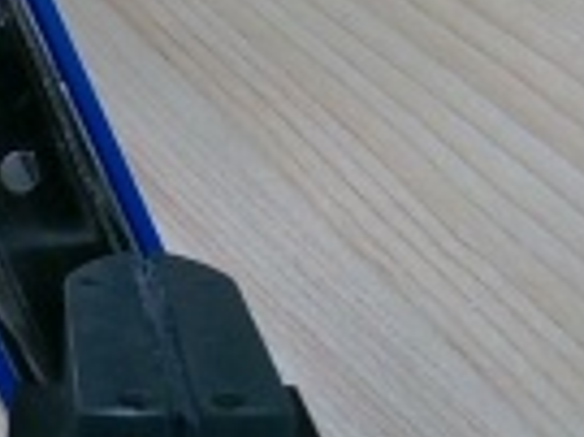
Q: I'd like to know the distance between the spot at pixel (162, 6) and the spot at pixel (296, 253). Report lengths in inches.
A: 3.7 inches or so.
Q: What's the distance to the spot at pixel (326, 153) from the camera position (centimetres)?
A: The depth is 22.9 centimetres.
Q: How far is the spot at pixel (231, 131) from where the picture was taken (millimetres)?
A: Close to 233 millimetres.
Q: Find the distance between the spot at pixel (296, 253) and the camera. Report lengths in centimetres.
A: 20.9 centimetres from the camera.
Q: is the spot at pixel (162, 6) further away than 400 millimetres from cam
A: Nope.
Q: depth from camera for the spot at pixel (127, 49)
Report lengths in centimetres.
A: Maybe 25.2 centimetres.
